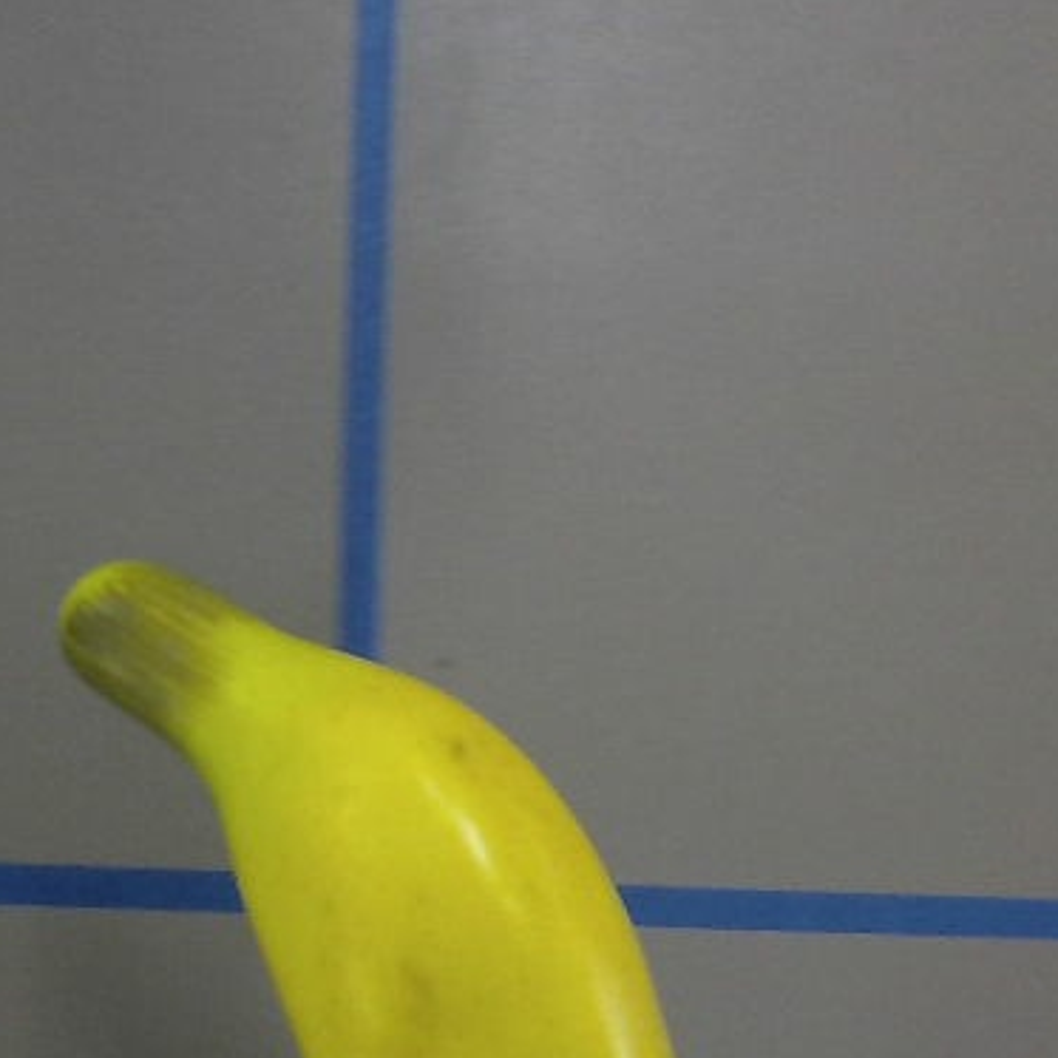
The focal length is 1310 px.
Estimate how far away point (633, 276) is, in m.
0.32
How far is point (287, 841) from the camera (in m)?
0.14
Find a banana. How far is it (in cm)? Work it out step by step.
Pixel: (441, 926)
Edge pixels: (266, 954), (567, 808)
Size in pixels = sqrt((567 - 266)^2 + (954 - 808)^2) = 335 px
True size: about 3.5 cm
Depth = focal length * true size / size in pixels = 1310 * 3.5 / 335 = 13.7 cm
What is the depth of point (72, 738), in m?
0.32
